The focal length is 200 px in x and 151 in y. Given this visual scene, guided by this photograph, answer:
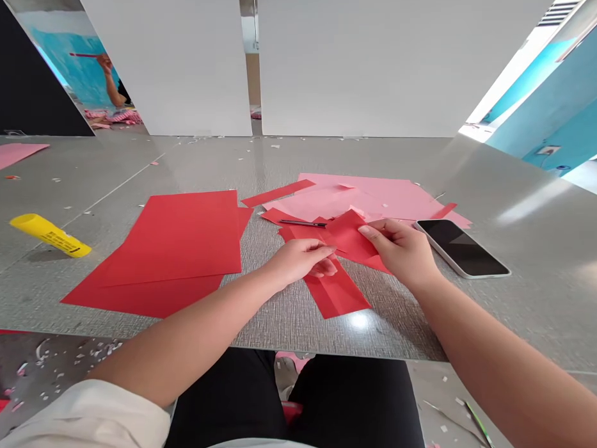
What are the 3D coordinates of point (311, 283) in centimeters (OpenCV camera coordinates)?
(1.8, 11.7, 30.3)

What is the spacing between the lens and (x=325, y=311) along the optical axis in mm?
275

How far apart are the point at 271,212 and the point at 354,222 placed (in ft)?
0.670

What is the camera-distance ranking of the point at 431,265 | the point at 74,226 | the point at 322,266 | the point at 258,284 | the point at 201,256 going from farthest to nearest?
the point at 74,226 > the point at 201,256 > the point at 322,266 > the point at 431,265 > the point at 258,284

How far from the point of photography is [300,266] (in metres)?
0.248

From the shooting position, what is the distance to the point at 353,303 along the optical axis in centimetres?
28.9

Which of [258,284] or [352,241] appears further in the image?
[352,241]

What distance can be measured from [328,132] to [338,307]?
0.855 m

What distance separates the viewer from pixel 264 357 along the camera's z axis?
19.17 inches

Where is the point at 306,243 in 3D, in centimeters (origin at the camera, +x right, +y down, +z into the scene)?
(1.0, 3.4, 27.7)

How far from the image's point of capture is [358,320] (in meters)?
0.270

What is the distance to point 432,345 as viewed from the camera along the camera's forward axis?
0.259 metres

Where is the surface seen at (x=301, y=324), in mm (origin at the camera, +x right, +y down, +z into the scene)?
(3, 170, 258)

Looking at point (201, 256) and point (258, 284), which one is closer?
point (258, 284)

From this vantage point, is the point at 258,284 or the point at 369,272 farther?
the point at 369,272

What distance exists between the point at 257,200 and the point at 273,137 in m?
0.566

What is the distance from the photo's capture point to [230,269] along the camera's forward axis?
0.310 m

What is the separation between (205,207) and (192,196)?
0.068 meters

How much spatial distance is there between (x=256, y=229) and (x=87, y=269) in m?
0.292

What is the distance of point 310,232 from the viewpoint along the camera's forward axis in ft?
1.270

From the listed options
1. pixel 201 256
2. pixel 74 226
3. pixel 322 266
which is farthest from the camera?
pixel 74 226

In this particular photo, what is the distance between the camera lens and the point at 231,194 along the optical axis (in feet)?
1.579

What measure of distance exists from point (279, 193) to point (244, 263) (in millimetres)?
259
